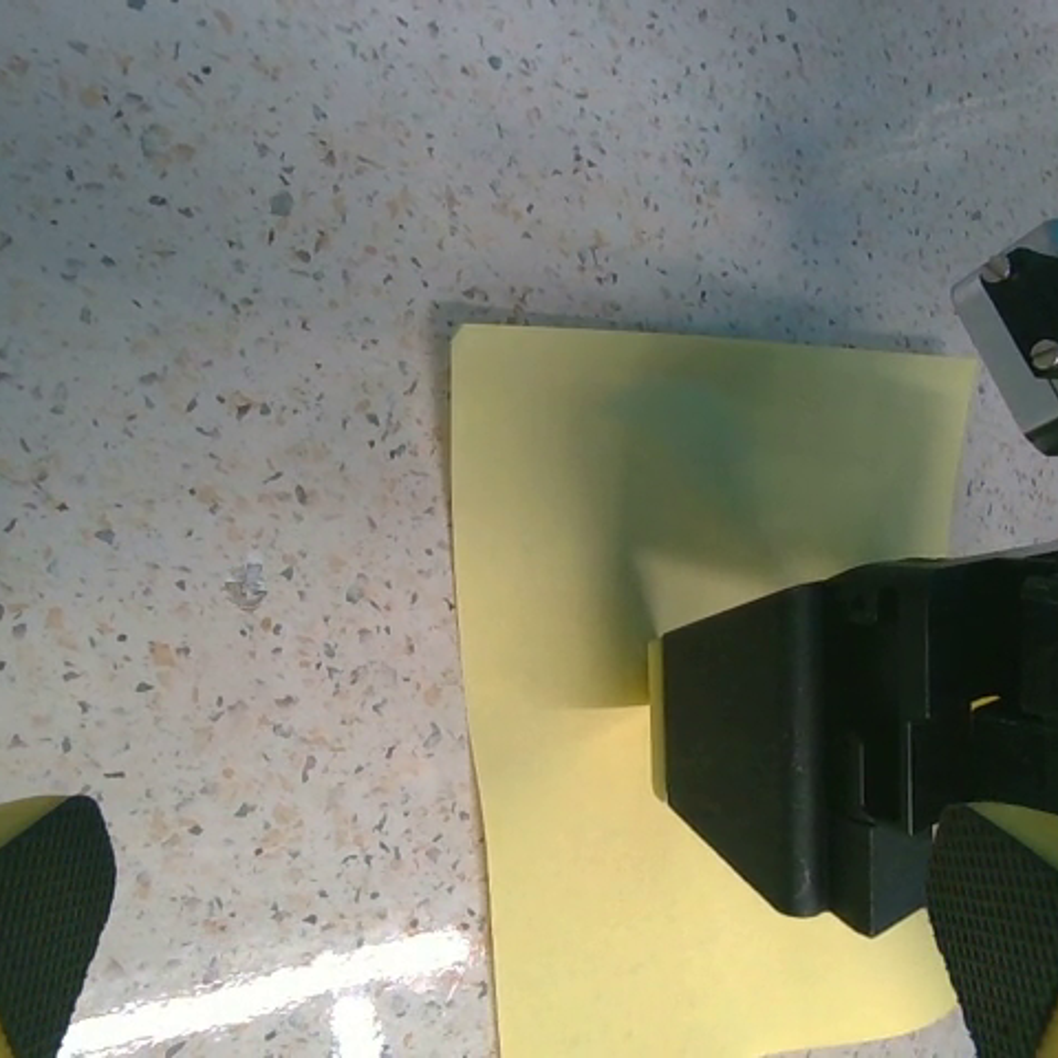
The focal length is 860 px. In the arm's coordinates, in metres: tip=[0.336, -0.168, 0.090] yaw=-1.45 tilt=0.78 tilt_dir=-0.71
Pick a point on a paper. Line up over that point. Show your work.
Paper: at (649, 483)
Spot straight below the gripper: (261, 719)
Error right in the image ≈ 0.097 m
Error up in the image ≈ 0.048 m
Image right, in the arm's axes = (cos(yaw), sin(yaw)) = (cos(-1.45), sin(-1.45)) = (0.121, -0.993)
Image up, in the arm's axes = (-sin(yaw), cos(yaw)) = (0.993, 0.121)
Move = error right * image right + error up * image up = 0.097 * (0.121, -0.993) + 0.048 * (0.993, 0.121) = (0.059, -0.091) m
Target = tip + move = (0.336, -0.168) + (0.059, -0.091) = (0.395, -0.259) m
Length of the move = sqrt(0.059^2 + (-0.091)^2) = 0.108 m
Lined up to begin with (within 0.02 m)? 0.108 >= 0.02, so no
